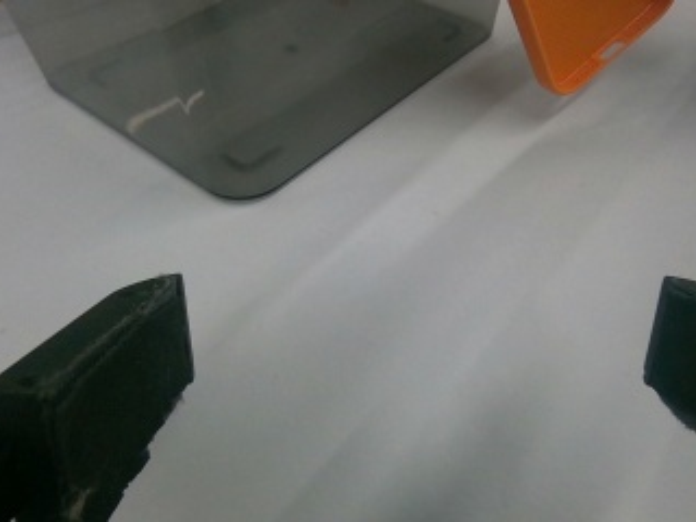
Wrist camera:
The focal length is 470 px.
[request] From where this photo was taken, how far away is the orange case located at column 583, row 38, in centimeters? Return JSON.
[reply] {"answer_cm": 22}
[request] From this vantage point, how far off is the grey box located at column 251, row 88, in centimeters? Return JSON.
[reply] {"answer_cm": 18}
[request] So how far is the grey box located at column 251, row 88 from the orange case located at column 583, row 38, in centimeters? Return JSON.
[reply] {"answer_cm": 16}
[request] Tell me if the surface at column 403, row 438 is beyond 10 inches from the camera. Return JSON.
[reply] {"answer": false}
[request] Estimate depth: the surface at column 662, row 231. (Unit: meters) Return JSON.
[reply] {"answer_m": 0.20}
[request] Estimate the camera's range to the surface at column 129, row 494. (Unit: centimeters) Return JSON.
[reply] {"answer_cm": 13}
